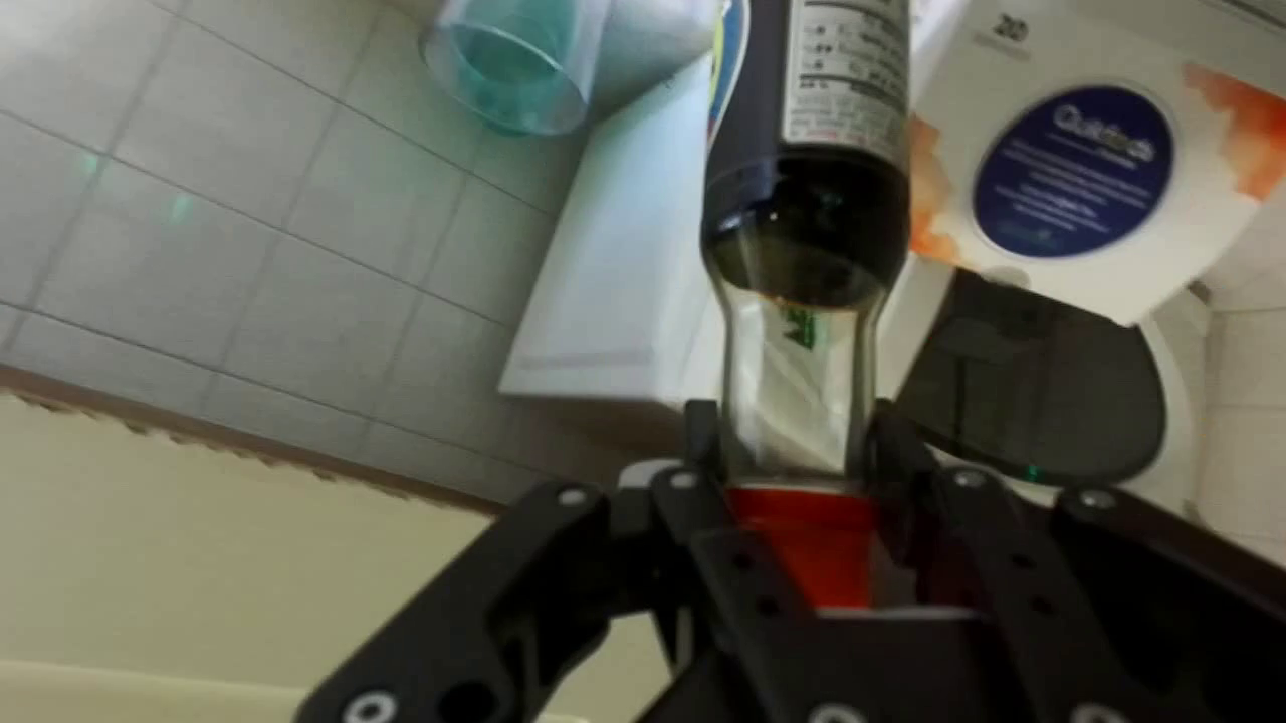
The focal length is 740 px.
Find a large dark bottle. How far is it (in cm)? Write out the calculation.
Position in the image: (806, 224)
Edges: (702, 242), (907, 243)
Apparent size = sqrt((907 - 702)**2 + (243 - 242)**2) = 205 px
Real size ~ 4.3 cm
Depth = focal length * real size / apparent size = 740 * 4.3 / 205 = 15.5 cm
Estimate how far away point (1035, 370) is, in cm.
54.1
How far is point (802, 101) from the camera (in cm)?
15.0
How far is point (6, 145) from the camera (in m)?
0.446
